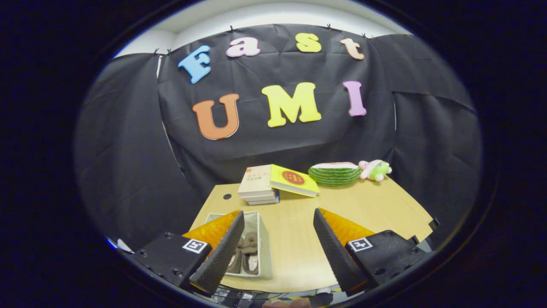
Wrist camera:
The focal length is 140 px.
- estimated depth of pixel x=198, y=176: 0.936 m
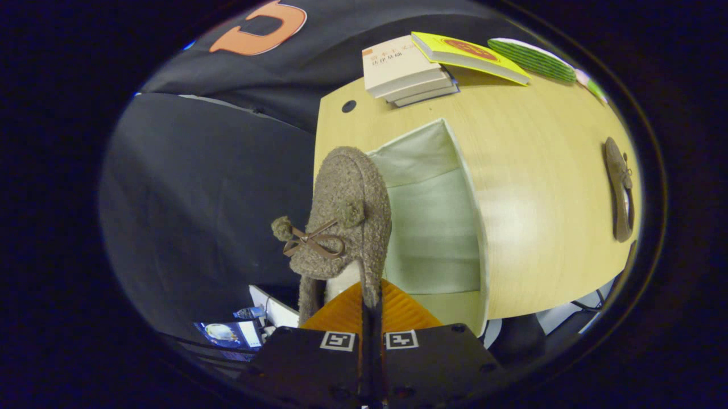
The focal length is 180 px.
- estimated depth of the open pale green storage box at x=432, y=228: 0.326 m
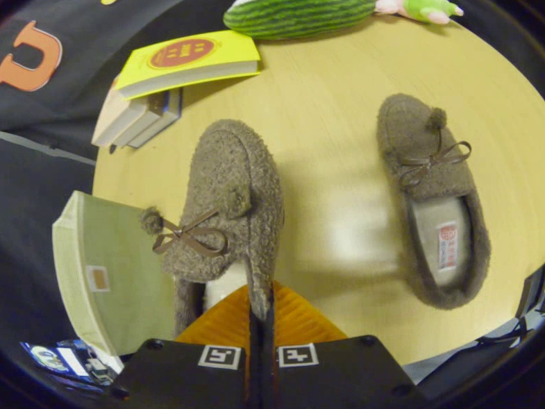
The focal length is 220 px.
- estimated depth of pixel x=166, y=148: 0.418 m
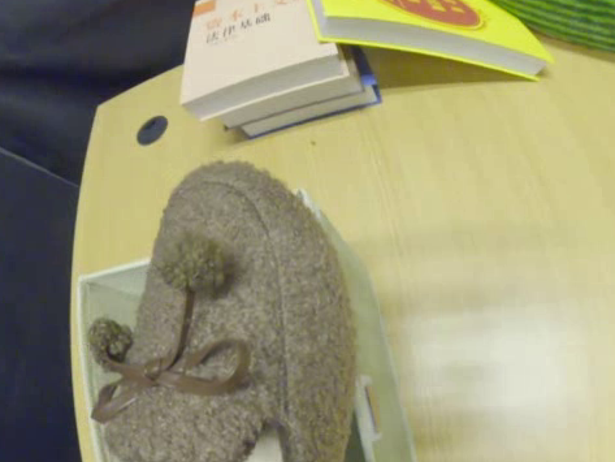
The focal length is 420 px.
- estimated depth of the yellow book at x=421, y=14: 0.365 m
